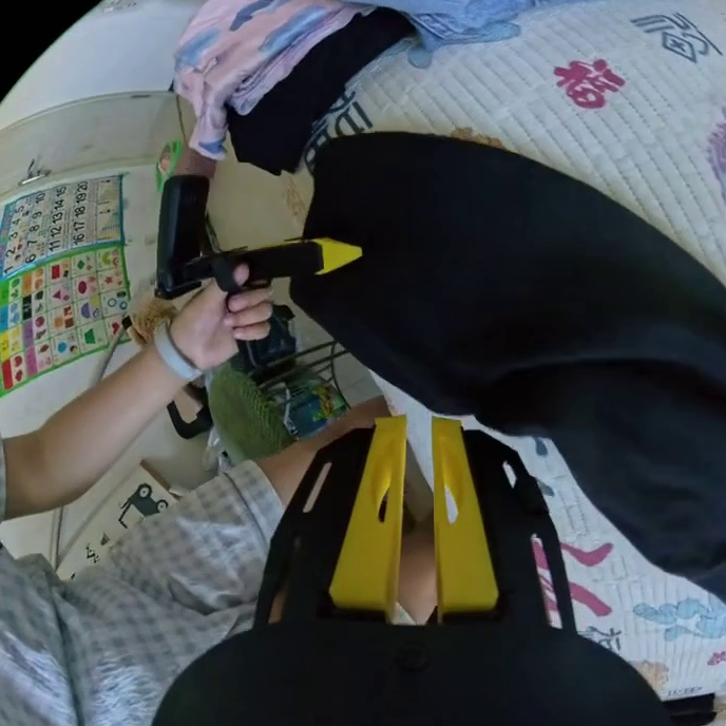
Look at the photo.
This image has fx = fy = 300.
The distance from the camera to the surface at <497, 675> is 27 mm.
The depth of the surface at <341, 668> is 33 mm.
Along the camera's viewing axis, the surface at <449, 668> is 30 mm out.
